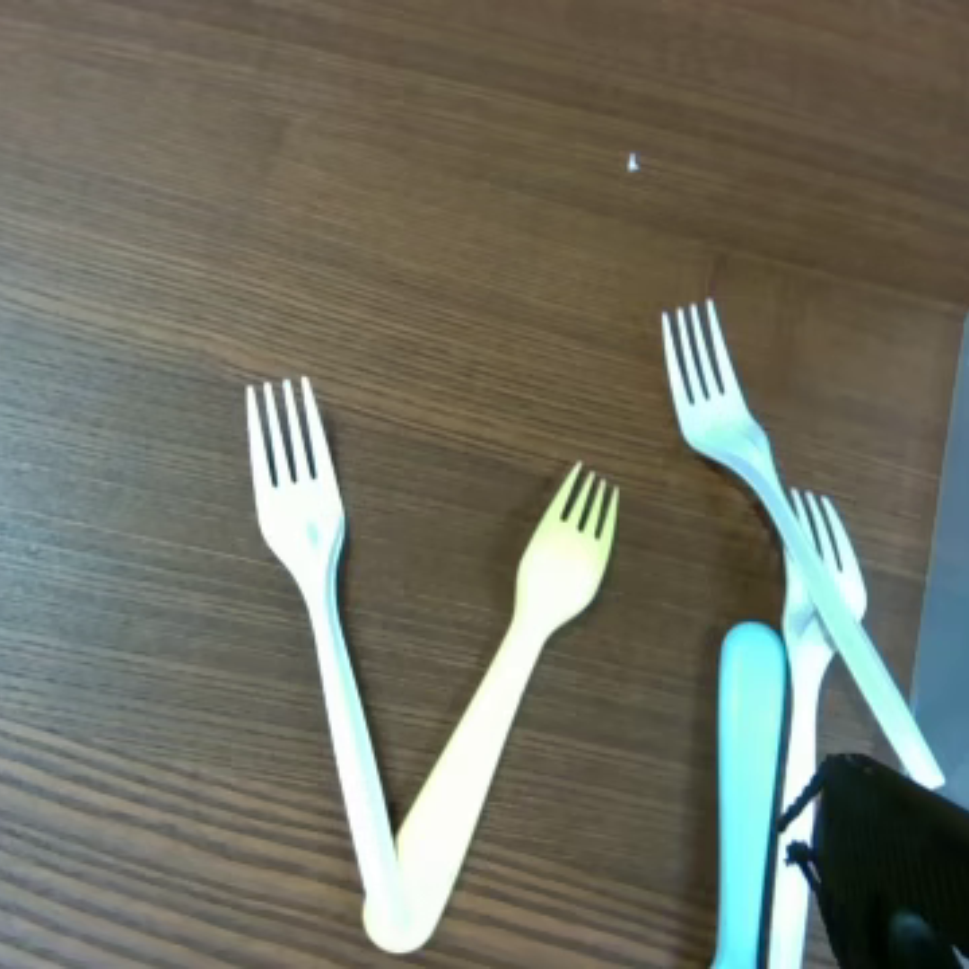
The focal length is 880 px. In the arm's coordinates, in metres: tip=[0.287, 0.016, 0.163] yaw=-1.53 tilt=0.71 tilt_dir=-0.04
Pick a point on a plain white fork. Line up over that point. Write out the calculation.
Plain white fork: at (300, 501)
Where the gripper would land: (361, 745)
Error right in the image ≈ -0.021 m
Error up in the image ≈ 0.073 m
Image right, in the arm's axes = (cos(yaw), sin(yaw)) = (cos(-1.53), sin(-1.53)) = (0.041, -0.999)
Image up, in the arm's axes = (-sin(yaw), cos(yaw)) = (0.999, 0.041)
Move = error right · image right + error up · image up = -0.021 · (0.041, -0.999) + 0.073 · (0.999, 0.041) = (0.072, 0.024) m
Goal = tip + move = (0.287, 0.016) + (0.072, 0.024) = (0.359, 0.040) m
Distance to move = √(0.072² + 0.024²) = 0.076 m
Already lined up (within 0.02 m)? 0.076 ≥ 0.02, so no
